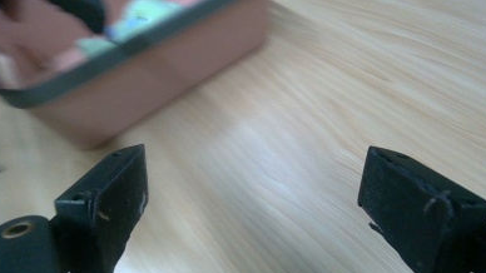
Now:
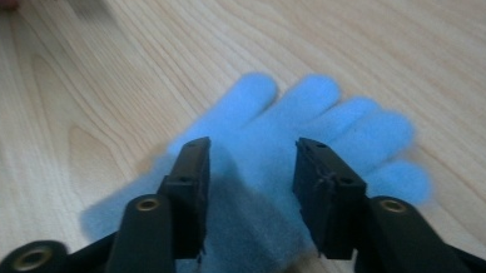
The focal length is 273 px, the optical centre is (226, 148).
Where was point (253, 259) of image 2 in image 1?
out of view
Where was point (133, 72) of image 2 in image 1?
[186, 251]
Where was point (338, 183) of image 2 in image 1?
on the gripper
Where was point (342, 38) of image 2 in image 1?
[341, 215]
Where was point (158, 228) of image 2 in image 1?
on the gripper
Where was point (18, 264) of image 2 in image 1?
on the gripper
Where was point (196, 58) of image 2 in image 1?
[232, 237]
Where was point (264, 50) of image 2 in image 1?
[283, 228]
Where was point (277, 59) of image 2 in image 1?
[293, 237]
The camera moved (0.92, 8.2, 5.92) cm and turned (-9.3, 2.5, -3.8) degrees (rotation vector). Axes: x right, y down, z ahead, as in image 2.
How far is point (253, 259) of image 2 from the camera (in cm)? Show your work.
In image 1: out of view, so can't triangulate
Depth: about 8.8 cm
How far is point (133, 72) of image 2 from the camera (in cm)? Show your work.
In image 1: (186, 251)
Lens distortion: small
Corrected for the turn = (186, 251) rotated by (9.3, -2.5, 3.8) degrees = (171, 200)
Disparity in y = 200 - 72 = 128 px
Pixels from centre = 200 - 148 = 52 px
Depth = (focal length * move down - pixels from centre * move ahead) / disparity = (273 * 8.2 - 52 * 5.92) / 128 = (2238.6 - 307.84) / 128 = 1930.76 / 128 = 15.1 cm
